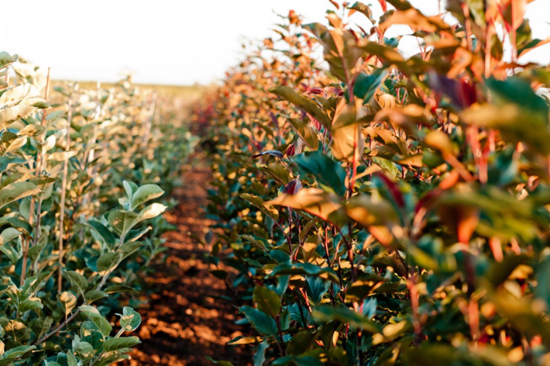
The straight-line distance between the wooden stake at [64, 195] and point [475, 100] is 1.55 metres.
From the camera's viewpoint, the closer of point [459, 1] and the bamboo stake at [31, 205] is point [459, 1].
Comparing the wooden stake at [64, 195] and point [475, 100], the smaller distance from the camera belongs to point [475, 100].
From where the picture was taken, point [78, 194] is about 2.51 metres away.
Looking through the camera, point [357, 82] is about 1.28 metres away.
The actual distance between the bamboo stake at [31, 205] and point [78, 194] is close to 0.49 metres.
